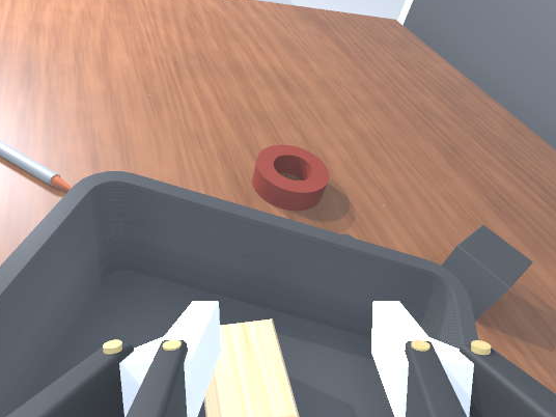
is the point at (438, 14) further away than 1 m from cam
no

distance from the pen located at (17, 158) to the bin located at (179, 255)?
0.145 m

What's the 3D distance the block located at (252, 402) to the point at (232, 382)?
0.011 m

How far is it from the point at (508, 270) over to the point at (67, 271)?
0.254 m

